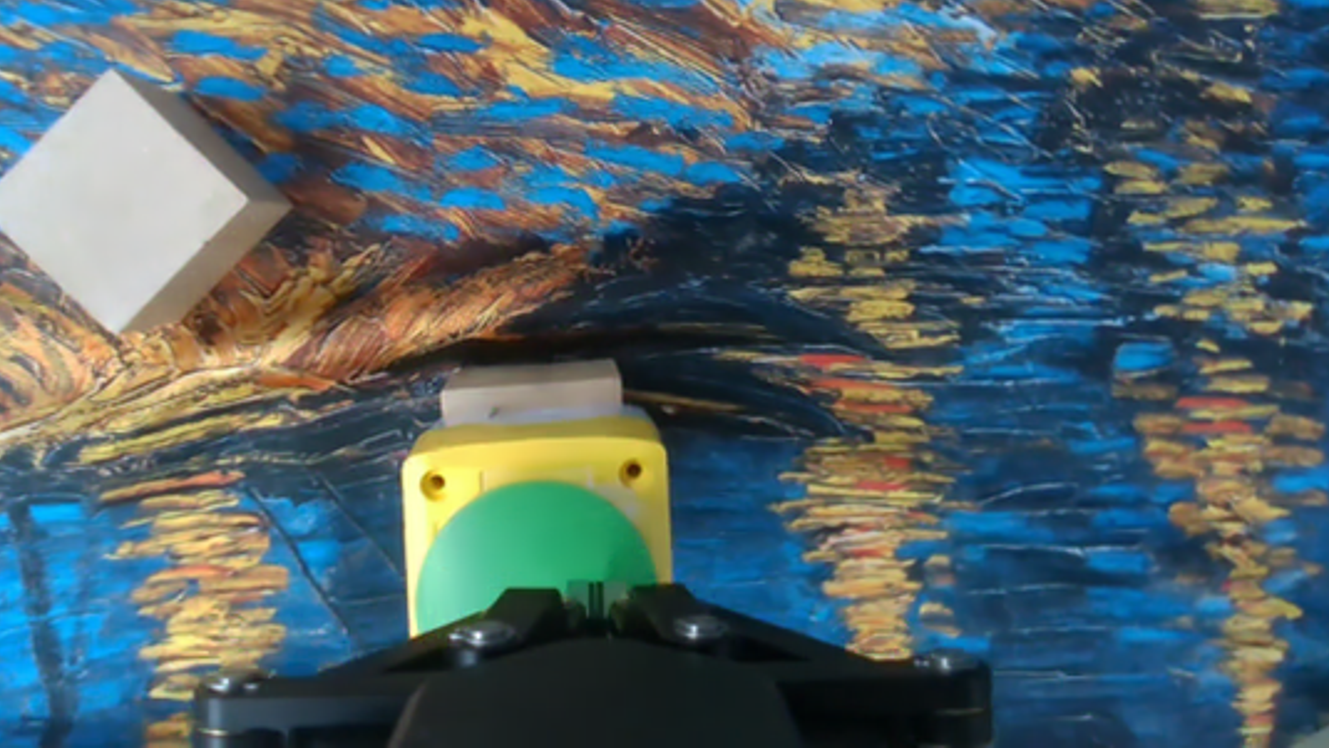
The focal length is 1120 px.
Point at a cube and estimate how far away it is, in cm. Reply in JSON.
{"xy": [135, 205], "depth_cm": 34.9}
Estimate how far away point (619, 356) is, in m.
0.415
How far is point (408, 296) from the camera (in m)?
0.404
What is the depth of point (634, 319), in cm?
41.1
